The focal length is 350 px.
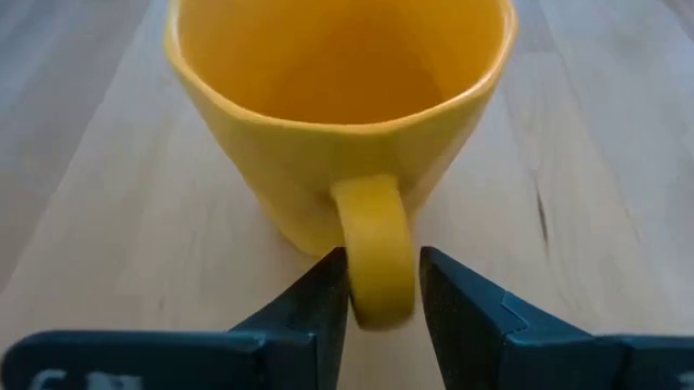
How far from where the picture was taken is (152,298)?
14.9cm

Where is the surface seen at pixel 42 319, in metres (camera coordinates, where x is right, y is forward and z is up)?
(-0.128, 0.144, -0.050)

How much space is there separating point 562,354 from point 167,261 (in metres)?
0.158

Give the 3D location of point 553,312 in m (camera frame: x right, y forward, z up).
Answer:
(0.087, 0.148, -0.049)

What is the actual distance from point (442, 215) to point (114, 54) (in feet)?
0.760

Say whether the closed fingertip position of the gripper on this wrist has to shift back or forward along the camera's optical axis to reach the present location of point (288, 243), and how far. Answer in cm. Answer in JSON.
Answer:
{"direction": "forward", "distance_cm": 5.3}

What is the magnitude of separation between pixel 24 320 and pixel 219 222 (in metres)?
0.085

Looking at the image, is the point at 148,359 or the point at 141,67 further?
the point at 141,67

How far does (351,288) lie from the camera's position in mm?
82

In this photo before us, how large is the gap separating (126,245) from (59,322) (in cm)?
3.8

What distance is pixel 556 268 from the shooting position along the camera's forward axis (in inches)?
6.24

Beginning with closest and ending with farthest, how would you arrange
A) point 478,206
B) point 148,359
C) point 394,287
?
1. point 148,359
2. point 394,287
3. point 478,206

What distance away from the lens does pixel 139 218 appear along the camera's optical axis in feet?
0.553

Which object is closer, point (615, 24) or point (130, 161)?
point (130, 161)

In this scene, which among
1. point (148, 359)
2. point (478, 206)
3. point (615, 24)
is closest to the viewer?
point (148, 359)

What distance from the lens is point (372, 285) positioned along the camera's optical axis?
80 millimetres

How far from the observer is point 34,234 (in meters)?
0.163

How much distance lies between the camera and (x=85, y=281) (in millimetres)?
152

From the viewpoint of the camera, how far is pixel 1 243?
16.1 centimetres

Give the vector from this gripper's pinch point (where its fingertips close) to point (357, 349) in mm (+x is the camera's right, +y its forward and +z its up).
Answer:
(-7, 31, -41)

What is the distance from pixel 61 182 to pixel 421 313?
190mm

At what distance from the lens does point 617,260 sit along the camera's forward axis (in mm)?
161

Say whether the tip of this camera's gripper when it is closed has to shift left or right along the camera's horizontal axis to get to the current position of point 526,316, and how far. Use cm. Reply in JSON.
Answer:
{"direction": "right", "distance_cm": 2.2}

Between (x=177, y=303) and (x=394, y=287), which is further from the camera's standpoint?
(x=177, y=303)

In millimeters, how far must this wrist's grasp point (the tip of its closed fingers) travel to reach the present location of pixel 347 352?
53

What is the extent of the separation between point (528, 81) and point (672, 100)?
8.8 cm

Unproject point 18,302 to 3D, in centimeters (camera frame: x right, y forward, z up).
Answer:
(-14.1, 14.8, -4.4)
